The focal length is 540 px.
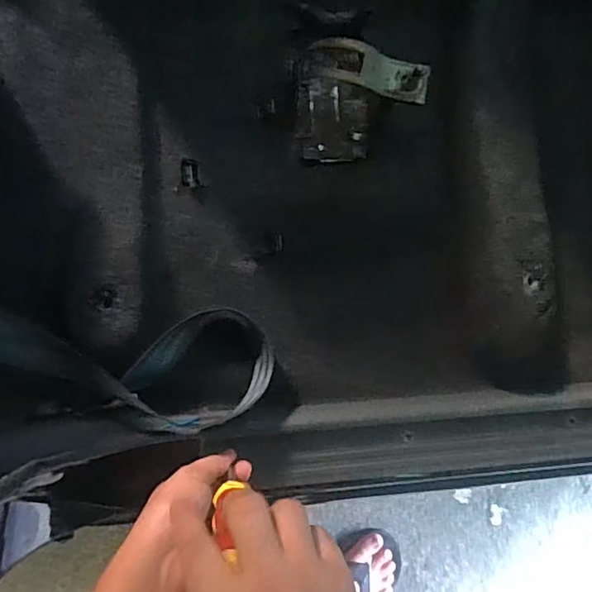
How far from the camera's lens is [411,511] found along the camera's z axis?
3.411ft

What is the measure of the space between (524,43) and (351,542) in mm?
882

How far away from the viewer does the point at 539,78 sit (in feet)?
1.861

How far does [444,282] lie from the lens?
0.556 meters

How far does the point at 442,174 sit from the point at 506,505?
2.562 feet

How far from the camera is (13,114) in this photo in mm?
558

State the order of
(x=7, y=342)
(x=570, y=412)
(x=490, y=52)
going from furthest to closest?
(x=570, y=412) → (x=490, y=52) → (x=7, y=342)

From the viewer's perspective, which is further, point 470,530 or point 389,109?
point 470,530

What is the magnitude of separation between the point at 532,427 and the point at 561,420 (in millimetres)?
33

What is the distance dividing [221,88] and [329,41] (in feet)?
0.395

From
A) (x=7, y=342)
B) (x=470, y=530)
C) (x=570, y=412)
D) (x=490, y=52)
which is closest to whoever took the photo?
(x=7, y=342)

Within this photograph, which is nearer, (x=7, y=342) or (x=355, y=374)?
(x=7, y=342)

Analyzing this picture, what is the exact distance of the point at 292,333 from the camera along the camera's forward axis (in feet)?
1.873

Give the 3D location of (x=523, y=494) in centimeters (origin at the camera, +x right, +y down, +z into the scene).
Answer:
(45.3, 39.4, 106.9)

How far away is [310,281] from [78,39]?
1.109ft

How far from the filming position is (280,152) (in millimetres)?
587

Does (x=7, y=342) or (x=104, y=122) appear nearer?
(x=7, y=342)

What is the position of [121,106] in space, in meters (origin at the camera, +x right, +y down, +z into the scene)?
(-0.174, -0.190, 0.537)

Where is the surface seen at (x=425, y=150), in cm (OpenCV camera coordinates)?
(13.7, -15.4, 57.0)

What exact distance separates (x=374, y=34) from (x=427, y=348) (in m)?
0.328

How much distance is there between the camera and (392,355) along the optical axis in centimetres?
56.0

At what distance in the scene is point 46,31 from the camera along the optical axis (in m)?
0.535

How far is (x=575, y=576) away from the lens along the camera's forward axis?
1.077 meters
